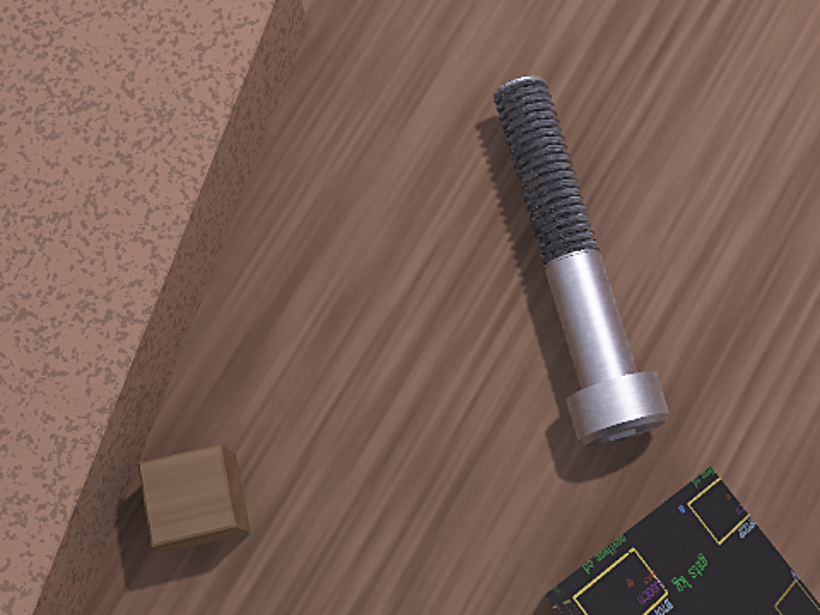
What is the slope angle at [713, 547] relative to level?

54°

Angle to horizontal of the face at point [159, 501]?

0°

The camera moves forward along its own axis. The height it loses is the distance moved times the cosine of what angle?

15°

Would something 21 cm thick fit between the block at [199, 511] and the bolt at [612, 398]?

no

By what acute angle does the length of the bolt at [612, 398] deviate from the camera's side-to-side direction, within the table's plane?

75°

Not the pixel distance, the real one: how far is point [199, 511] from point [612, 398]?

13 cm

